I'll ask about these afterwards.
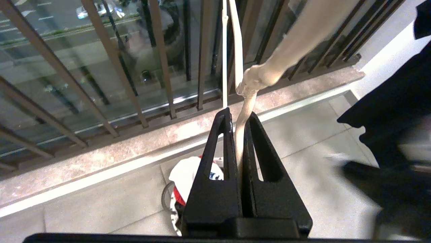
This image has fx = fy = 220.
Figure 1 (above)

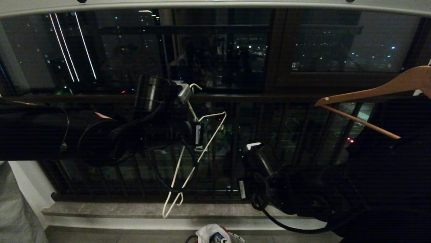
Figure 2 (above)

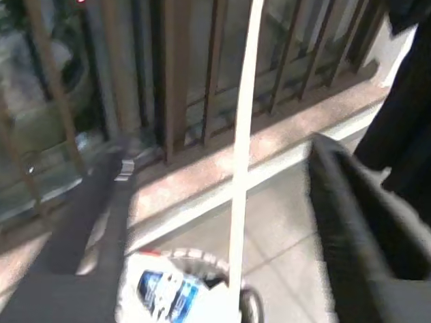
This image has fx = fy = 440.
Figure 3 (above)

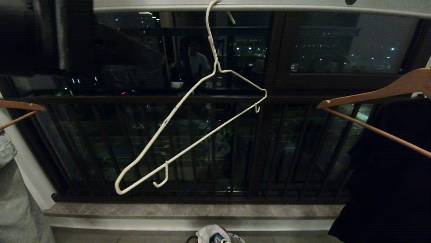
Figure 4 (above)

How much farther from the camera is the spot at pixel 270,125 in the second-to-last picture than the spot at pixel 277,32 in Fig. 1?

0.69 m

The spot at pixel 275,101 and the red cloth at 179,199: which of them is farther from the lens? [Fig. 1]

the spot at pixel 275,101

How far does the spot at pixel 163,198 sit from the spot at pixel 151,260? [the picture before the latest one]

approximately 0.30 m

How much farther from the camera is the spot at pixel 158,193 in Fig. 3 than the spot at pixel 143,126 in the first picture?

0.36 m

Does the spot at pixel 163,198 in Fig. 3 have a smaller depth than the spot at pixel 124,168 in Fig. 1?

no

